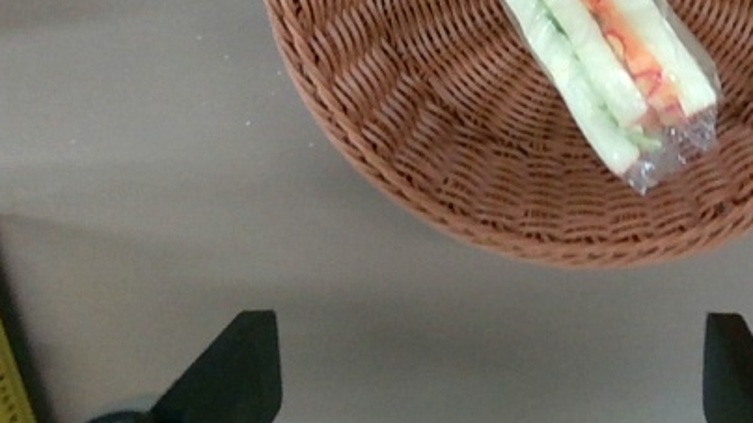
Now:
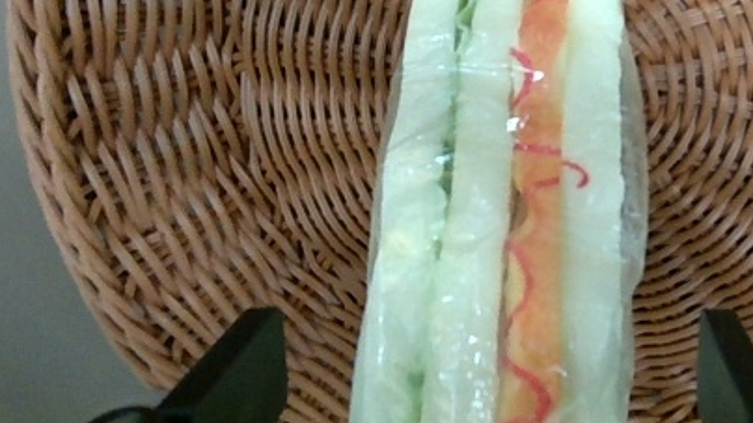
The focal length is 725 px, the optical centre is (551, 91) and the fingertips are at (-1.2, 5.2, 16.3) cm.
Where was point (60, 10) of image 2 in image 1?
[335, 97]
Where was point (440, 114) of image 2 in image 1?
[536, 5]
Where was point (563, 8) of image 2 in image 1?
out of view
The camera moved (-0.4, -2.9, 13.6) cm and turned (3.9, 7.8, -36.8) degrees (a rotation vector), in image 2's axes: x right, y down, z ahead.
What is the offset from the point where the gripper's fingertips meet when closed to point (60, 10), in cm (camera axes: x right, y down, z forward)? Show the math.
Same point in image 1: (335, 97)
Lens distortion: small
Corrected for the turn = (335, 97) rotated by (-3.9, -7.8, 36.8) degrees = (257, -24)
Shift in x = 257 − 60 = 197 px
Pixels from centre = 257 − 551 = -294 px
Depth = (focal length × move right − pixels from centre × move ahead) / shift = (725 × (-0.4) − (-294) × 13.6) / 197 = (-290 − (-3998.4)) / 197 = 3708.4 / 197 = 18.8 cm
Right of the camera = (x − centre x) × depth / focal length = (60 − 551) × 18.8 / 725 = -12.7 cm
Down from the camera = (y − centre y) × depth / focal length = (10 − 91) × 18.8 / 725 = -2.1 cm
Offset = (right, down, depth) − fingertips = (-12.7, -2.1, 18.8) − (-1.2, 5.2, 16.3) = (-11.5, -7.3, 2.5) cm
If I closed now, would that point be between the fingertips? no
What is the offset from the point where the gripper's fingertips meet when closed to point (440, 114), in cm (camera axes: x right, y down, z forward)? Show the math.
Same point in image 1: (536, 5)
Lens distortion: small
Corrected for the turn = (536, 5) rotated by (-3.9, -7.8, 36.8) degrees = (483, 29)
Shift in y = 29 − 114 = -85 px
Pixels from centre = 29 − 91 = -62 px
Depth = (focal length × move down − pixels from centre × move ahead) / shift = (725 × (-2.9) − (-62) × 13.6) / (-85) = (-2102.5 − (-843.2)) / (-85) = -1259.3 / (-85) = 14.8 cm
Right of the camera = (x − centre x) × depth / focal length = (440 − 551) × 14.8 / 725 = -2.3 cm
Down from the camera = (y − centre y) × depth / focal length = (114 − 91) × 14.8 / 725 = 0.5 cm
Offset = (right, down, depth) − fingertips = (-2.3, 0.5, 14.8) − (-1.2, 5.2, 16.3) = (-1.1, -4.7, -1.5) cm
If I closed now, would that point be between the fingertips? no
